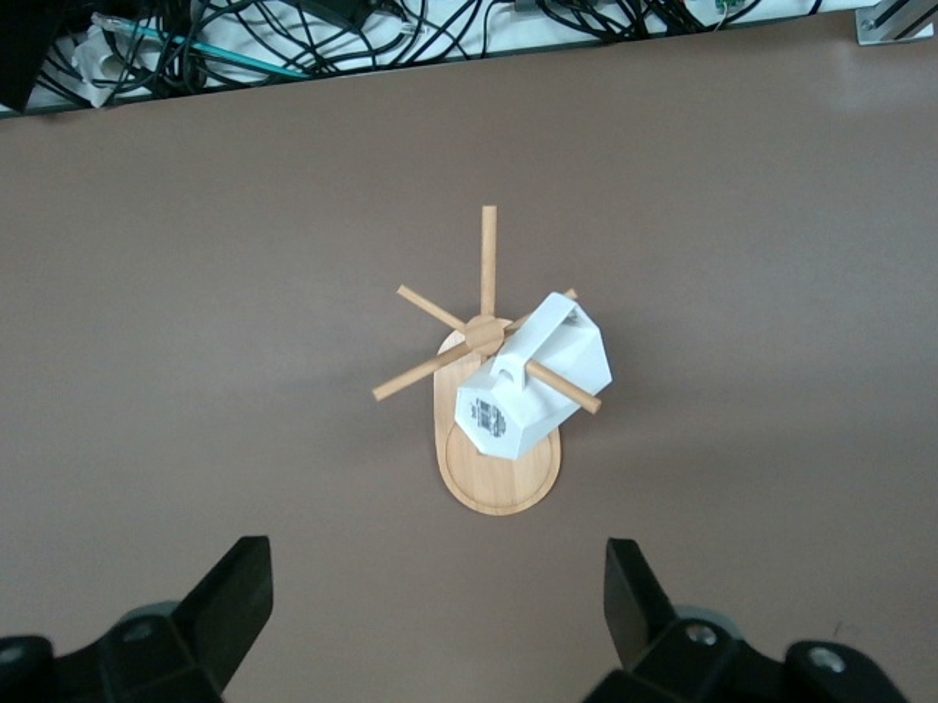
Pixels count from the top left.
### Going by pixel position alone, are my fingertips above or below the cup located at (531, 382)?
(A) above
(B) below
B

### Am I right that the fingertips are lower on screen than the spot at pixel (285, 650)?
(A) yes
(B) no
B

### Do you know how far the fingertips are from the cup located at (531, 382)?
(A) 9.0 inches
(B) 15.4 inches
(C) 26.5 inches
A

